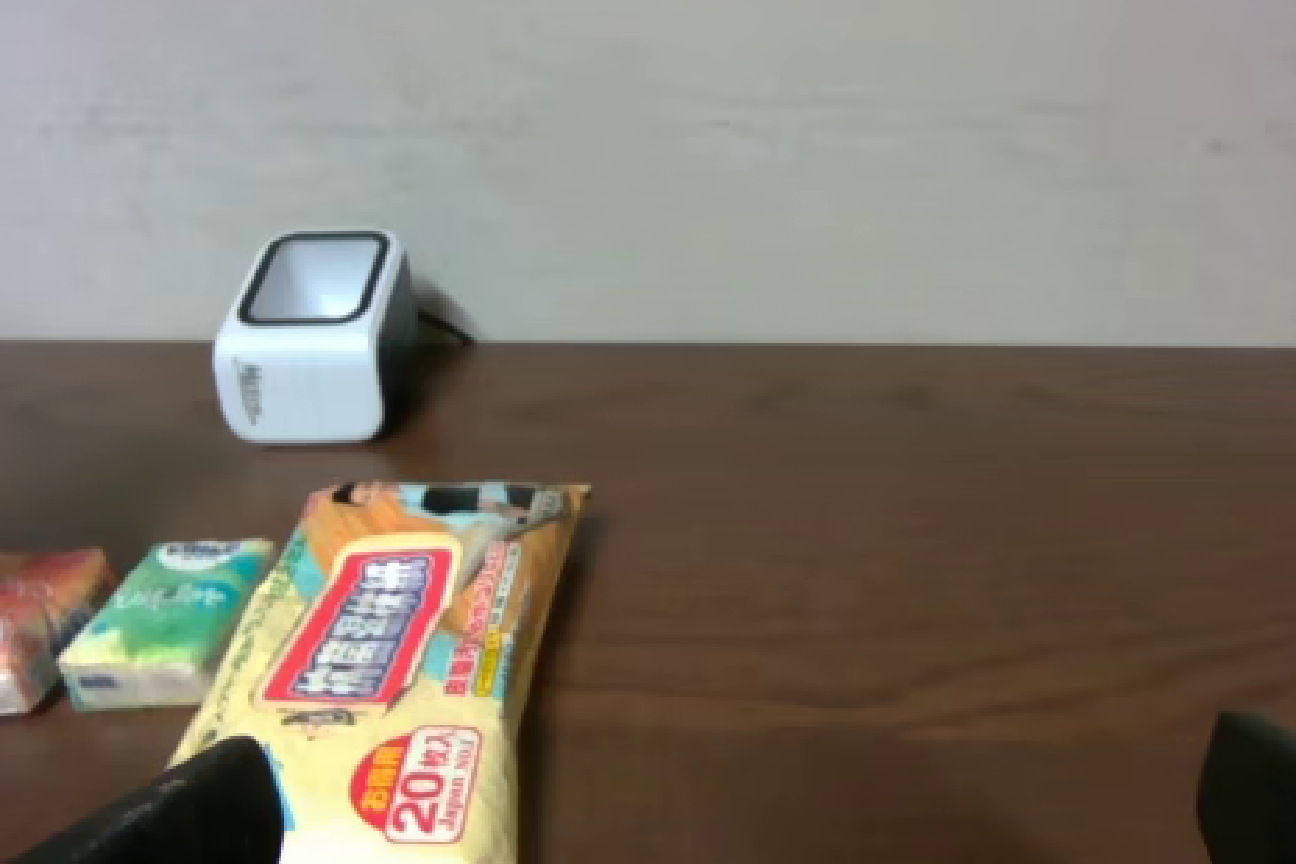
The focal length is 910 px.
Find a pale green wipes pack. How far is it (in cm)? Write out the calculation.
Pixel: (137, 664)
Endpoints: (106, 706), (249, 538)
Size in pixels = √((249 - 106)² + (706 - 538)²) = 221 px
Physical size ≈ 7.8 cm
Distance = focal length · physical size / size in pixels = 910 · 7.8 / 221 = 32.1 cm
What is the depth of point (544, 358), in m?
0.59
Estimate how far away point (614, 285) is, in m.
0.60
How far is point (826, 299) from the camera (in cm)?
59.6
